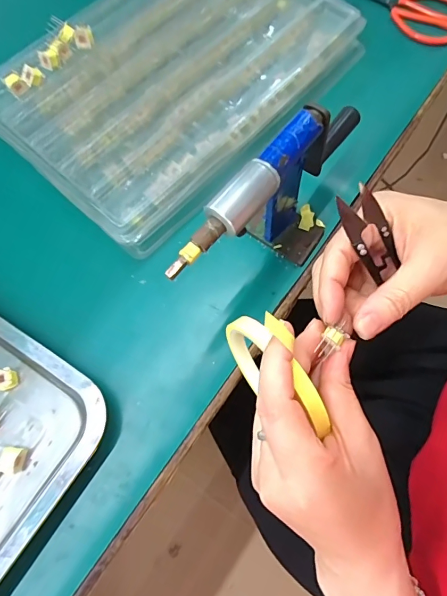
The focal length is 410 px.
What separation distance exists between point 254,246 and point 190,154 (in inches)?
3.99

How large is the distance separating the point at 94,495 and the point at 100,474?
0.045 feet

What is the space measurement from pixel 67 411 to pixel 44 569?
0.103 metres

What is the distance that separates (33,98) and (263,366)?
0.332m

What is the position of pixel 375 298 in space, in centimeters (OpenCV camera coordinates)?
(8.7, 0.0, 22.9)

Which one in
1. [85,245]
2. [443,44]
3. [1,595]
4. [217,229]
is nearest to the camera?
[217,229]

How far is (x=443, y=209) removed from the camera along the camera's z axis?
23.1cm

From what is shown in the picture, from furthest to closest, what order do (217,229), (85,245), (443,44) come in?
(443,44) → (85,245) → (217,229)

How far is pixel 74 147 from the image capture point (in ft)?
1.201

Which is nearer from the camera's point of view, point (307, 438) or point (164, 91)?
point (307, 438)

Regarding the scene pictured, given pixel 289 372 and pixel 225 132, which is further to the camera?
pixel 225 132

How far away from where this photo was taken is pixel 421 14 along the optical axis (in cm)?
42.3

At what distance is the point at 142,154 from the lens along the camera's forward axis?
37.3cm

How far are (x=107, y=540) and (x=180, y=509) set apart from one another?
2.327ft

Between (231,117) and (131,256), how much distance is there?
16.1 cm

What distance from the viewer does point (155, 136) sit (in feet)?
1.227

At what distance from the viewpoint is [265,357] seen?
0.204 metres

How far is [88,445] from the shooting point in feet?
0.975

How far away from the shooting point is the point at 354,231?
226mm

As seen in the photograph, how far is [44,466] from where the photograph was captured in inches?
12.24

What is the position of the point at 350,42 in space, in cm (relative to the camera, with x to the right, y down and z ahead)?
(13.1, -26.2, 40.1)

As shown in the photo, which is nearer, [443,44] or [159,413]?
[159,413]

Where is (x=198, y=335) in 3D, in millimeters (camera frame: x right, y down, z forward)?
(-20, 30, 341)
